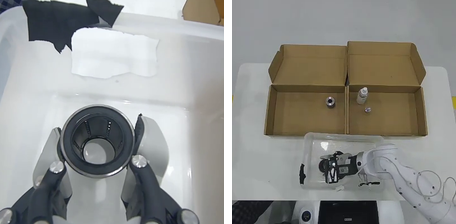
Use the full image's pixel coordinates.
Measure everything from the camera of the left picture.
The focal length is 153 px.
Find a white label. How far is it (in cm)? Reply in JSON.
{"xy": [114, 57], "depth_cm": 12.8}
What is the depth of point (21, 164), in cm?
16.2
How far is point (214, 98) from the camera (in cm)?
14.3
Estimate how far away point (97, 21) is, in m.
0.10
